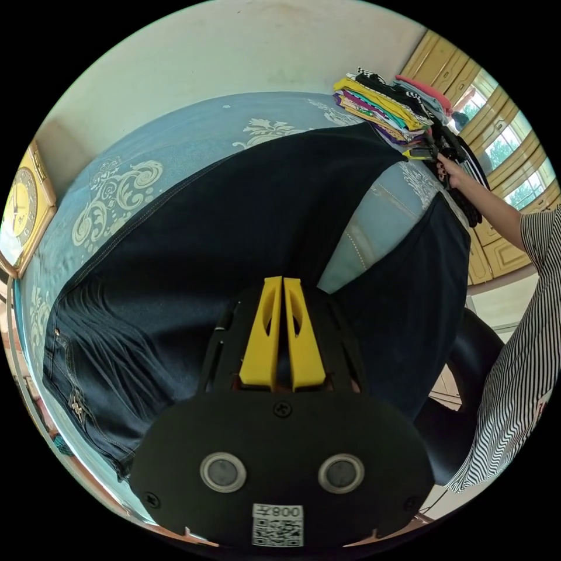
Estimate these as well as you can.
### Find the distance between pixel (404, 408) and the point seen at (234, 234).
about 45.1 centimeters

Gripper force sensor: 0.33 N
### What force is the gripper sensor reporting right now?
The gripper force sensor reads 0.33 N.

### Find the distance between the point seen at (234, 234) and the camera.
about 25.1 centimeters

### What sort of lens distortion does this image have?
Strong circular fisheye distortion

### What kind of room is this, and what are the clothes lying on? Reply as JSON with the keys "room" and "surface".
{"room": "bedroom", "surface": "bed with a blue patterned cover"}

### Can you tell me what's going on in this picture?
A gripper with yellow fingers is held over a pair of dark pants spread on a bed, with a stack of folded clothes at the far side and a person in a striped top on the right.

